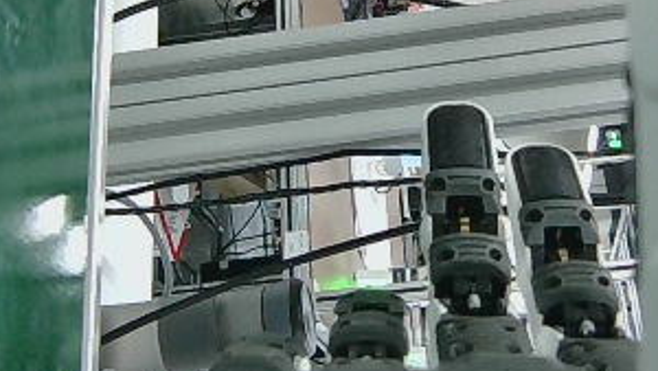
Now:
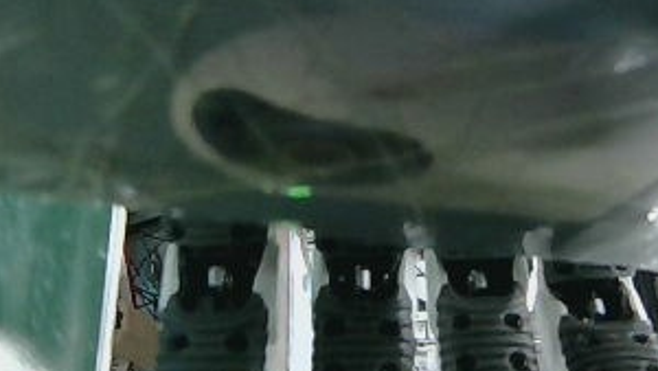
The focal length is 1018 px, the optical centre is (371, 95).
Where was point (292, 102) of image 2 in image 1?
out of view
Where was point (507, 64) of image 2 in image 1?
out of view
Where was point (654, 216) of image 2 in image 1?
out of view
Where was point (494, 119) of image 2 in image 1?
out of view
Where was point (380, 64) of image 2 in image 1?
out of view
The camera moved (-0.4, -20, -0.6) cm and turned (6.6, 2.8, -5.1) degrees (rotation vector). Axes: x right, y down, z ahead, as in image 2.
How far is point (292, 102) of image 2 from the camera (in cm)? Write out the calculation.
Same point in image 1: out of view, so can't triangulate
Estimated depth ≈ 14.2 cm
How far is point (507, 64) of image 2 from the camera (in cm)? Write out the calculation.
Same point in image 1: out of view, so can't triangulate
Estimated depth ≈ 13.9 cm
